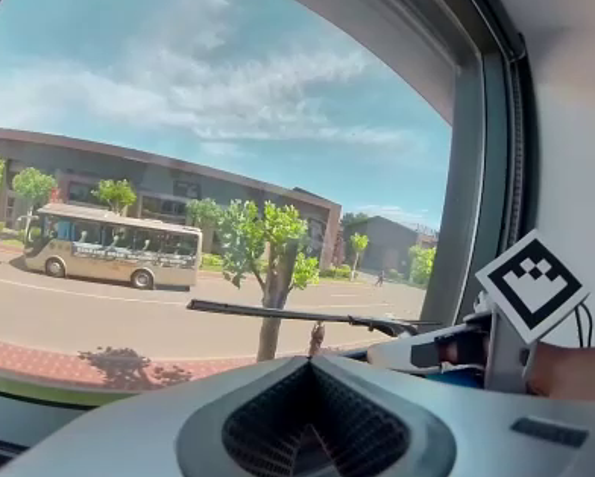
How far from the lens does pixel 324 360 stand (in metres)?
0.094

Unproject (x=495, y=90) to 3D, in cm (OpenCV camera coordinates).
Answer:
(45.6, -35.5, 37.7)

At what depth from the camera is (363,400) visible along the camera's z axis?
6.6cm

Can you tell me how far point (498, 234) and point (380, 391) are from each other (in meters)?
0.482

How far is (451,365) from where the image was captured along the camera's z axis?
0.152 metres

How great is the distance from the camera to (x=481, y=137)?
0.411 metres

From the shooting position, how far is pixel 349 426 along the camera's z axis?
0.071 m

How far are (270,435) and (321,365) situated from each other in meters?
0.035

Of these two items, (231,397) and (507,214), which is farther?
(507,214)

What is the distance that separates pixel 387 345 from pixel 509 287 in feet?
0.385

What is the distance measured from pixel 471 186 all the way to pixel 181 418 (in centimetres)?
59.3

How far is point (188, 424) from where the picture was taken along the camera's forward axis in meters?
0.050

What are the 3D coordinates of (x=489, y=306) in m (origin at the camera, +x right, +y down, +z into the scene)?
(0.140, 0.048, 0.132)

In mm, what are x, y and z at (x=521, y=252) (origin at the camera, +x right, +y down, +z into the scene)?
(175, 9, 135)

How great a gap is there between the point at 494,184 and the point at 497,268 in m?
0.376

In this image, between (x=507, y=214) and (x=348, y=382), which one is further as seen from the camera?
(x=507, y=214)

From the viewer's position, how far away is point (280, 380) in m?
0.080

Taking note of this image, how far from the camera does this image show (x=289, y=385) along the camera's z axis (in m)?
0.083

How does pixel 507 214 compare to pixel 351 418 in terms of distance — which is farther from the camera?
pixel 507 214

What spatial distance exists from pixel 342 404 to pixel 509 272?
160 millimetres

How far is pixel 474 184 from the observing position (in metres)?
0.424
